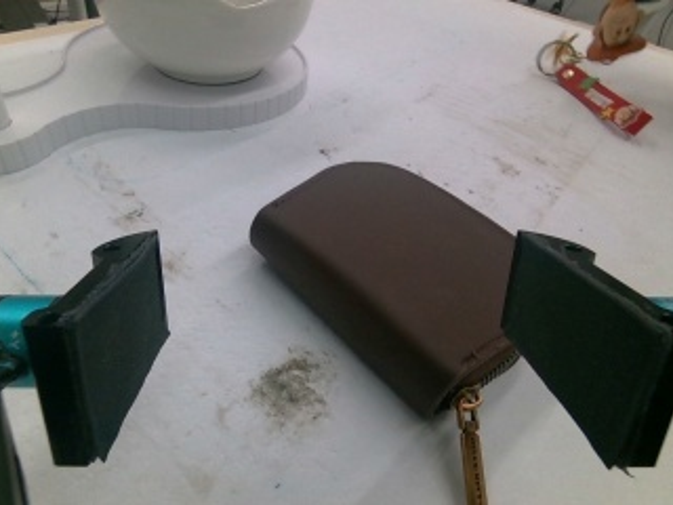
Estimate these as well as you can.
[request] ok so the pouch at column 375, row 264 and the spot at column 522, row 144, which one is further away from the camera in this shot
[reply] The spot at column 522, row 144.
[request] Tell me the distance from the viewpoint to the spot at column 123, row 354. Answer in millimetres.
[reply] 79 millimetres.
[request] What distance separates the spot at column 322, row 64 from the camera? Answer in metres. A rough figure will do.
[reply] 0.38 metres.
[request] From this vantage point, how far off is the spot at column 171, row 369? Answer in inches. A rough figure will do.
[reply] 6 inches.
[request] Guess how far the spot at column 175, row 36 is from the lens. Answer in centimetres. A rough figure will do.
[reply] 24 centimetres.
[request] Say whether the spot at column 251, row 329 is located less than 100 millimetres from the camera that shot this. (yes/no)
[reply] No.
